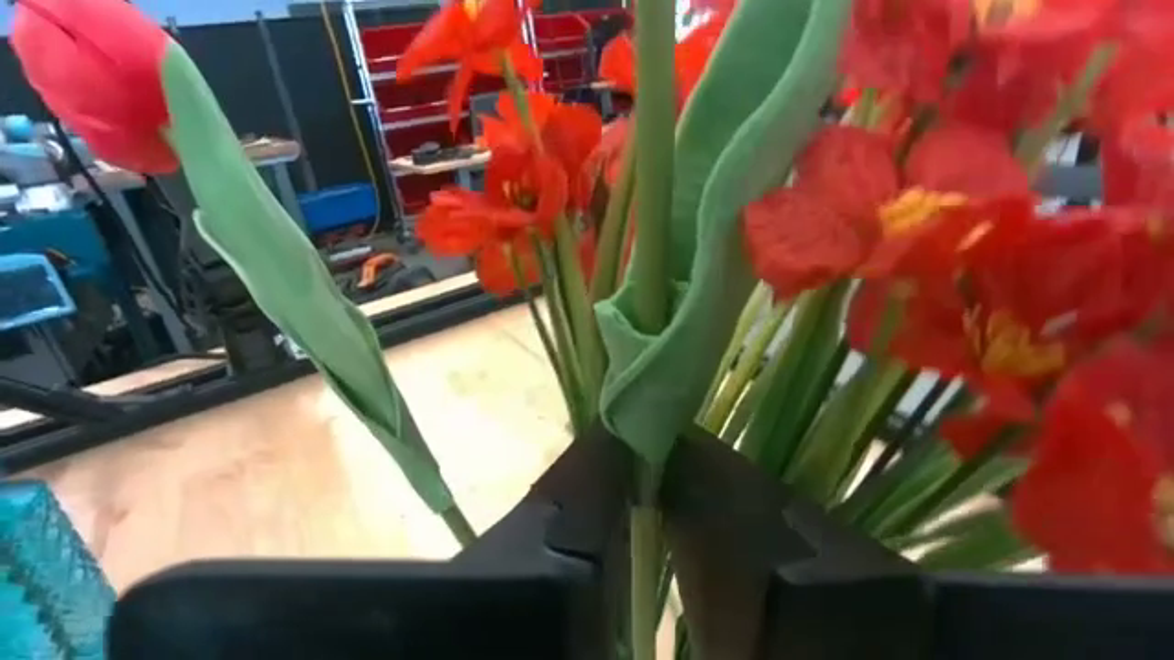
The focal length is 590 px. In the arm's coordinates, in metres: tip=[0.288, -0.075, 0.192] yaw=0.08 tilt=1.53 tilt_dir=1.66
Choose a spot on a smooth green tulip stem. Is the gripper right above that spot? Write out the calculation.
Smooth green tulip stem: pixel (644, 275)
Going straight down, the gripper lands: below the image
Offset right in the image ≈ 0.003 m
Offset up in the image ≈ -0.009 m, after correcting for the viewing angle (in raw pixels, the point is above the landing spot)
Image right, in the arm's axes = (cos(yaw), sin(yaw)) = (cos(0.08), sin(0.08)) = (0.997, 0.080)
Image up, in the arm's axes = (-sin(yaw), cos(yaw)) = (-0.080, 0.997)
Move = offset right × image right + offset up × image up = 0.003 × (0.997, 0.080) + (-0.009) × (-0.080, 0.997) = (0.004, -0.009) m
New position = tip + move = (0.288, -0.075) + (0.004, -0.009) = (0.292, -0.084) m
Distance to move = √(0.004² + (-0.009)²) = 0.010 m
Lined up (within 0.02 m)? 0.010 < 0.02, so yes
